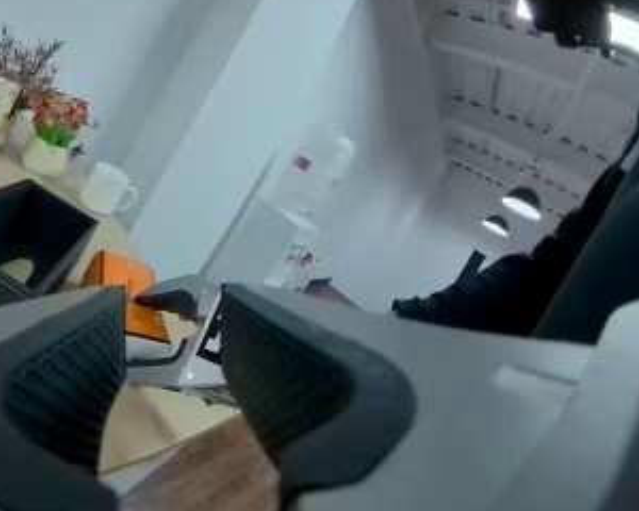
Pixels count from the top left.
> How far apart, point to point, are the point at (141, 226) and the point at (326, 258) (cm)? Answer in JSON.
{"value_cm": 287.2}
> Could you figure out which of the point at (169, 186) and the point at (94, 37) is farther away? Answer in JSON.
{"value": "point at (169, 186)"}
> What's the straight distance from the point at (94, 37) over to the point at (467, 90) (cm)? Answer in JSON.
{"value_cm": 443.2}
> Estimate the camera's range to the point at (467, 90). Use cm. Answer in JSON.
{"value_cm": 395.9}
> Is the point at (326, 107) in front of the point at (165, 169), as seen from the camera? Answer in JSON.
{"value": false}
